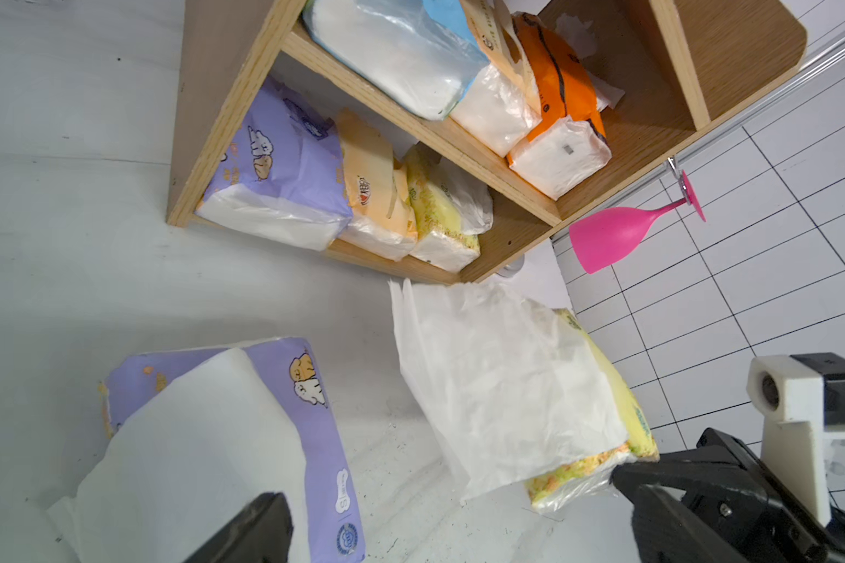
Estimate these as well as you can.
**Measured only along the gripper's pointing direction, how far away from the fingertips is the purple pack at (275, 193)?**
0.206 metres

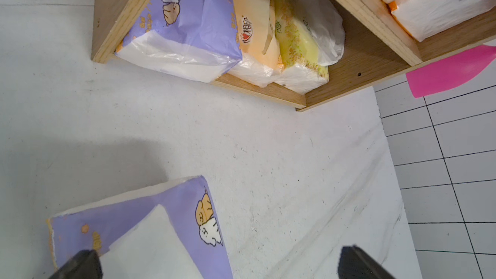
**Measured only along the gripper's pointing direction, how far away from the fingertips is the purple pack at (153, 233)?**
0.034 metres

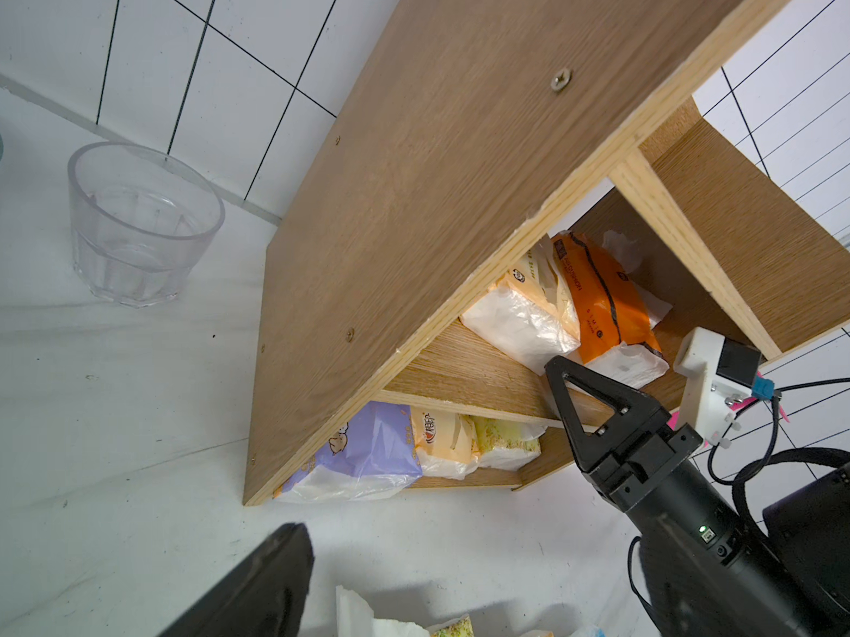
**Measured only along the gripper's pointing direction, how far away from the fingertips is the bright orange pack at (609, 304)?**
0.248 metres

